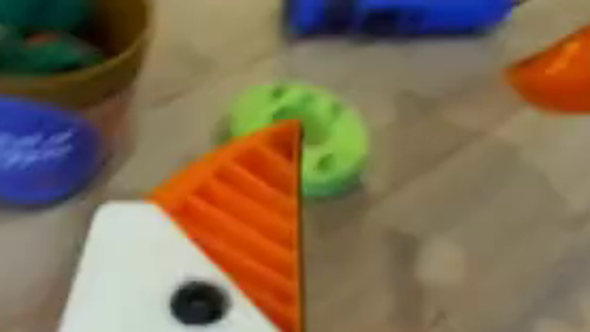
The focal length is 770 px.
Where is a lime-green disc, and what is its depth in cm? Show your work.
Position in the image: (280, 101)
Endpoints: (252, 90), (359, 178)
Span in pixels = √((359 - 252)² + (178 - 90)²) = 139 px
True span ≈ 8.8 cm
Distance from the camera = focal length · true span / span in pixels = 770 · 8.8 / 139 = 48.7 cm
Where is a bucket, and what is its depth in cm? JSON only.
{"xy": [11, 135], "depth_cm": 35.1}
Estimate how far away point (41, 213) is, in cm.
40.3
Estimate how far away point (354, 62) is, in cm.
57.9
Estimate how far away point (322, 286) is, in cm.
41.5
